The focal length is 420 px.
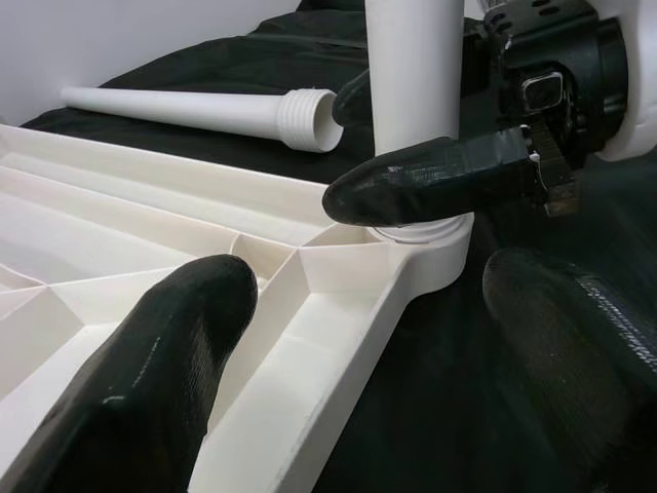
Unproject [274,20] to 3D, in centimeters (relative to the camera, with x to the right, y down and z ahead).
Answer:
(-9.2, -36.8, 68.0)

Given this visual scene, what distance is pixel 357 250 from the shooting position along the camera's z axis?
0.600 feet

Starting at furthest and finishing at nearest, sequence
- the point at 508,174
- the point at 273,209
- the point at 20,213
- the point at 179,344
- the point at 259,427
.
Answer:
the point at 20,213
the point at 273,209
the point at 259,427
the point at 508,174
the point at 179,344

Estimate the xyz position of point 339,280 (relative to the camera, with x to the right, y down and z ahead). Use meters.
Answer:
(0.004, 0.017, 0.196)

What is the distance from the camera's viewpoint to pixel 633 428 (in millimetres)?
57

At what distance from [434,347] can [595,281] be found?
0.404 feet

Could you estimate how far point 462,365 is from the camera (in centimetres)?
17.9

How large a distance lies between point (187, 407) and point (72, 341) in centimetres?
18.7

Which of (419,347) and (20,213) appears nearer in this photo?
(419,347)

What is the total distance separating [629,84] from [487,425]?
0.12 m

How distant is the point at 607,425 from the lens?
2.41 inches

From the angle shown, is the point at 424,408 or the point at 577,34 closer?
the point at 577,34

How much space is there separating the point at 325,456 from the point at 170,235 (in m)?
0.16

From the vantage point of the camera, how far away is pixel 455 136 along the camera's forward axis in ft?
0.52

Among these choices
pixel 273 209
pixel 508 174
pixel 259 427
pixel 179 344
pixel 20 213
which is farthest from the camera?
pixel 20 213

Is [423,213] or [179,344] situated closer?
[179,344]

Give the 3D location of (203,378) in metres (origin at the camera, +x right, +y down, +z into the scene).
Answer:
(-0.022, 0.023, 0.073)

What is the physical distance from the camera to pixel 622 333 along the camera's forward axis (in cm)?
6.1

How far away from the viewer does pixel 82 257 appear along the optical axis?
260 millimetres

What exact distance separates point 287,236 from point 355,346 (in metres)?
0.10

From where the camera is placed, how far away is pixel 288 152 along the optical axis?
0.33m

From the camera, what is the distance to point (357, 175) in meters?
0.14
